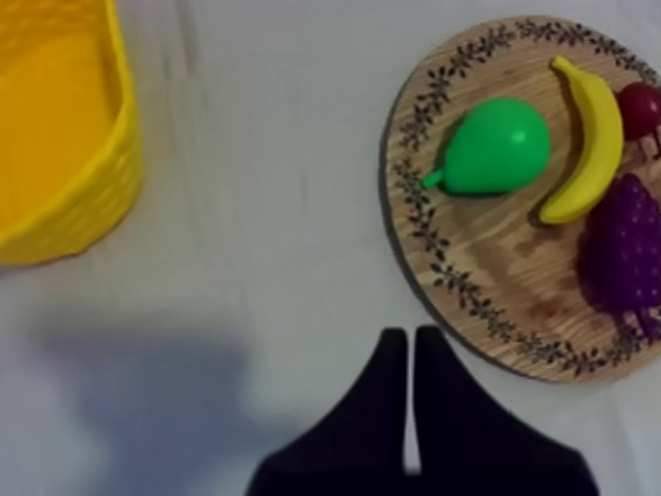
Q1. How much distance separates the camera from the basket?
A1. Approximately 34.1 centimeters.

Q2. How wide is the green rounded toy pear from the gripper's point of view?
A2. Around 6.5 centimeters across.

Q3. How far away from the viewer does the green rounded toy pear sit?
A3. It's roughly 35.4 centimeters from the lens.

